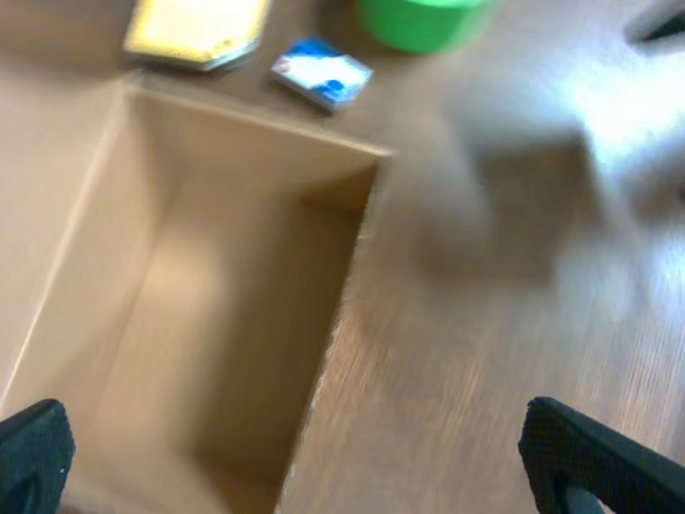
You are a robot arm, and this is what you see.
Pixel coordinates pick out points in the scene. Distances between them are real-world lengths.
dist the spot at pixel (408, 154) to the spot at pixel (194, 406)	22.4 centimeters
the spot at pixel (408, 154) z distance from camera	33.1 centimeters
the spot at pixel (73, 136) camera range	31.6 centimeters
the spot at pixel (70, 94) camera distance	32.0 centimeters
distance camera to the spot at pixel (183, 399)	29.4 centimeters
depth reading for the spot at pixel (199, 303)	30.4 centimeters
sensor-to-spot at pixel (140, 417) distance	29.0 centimeters
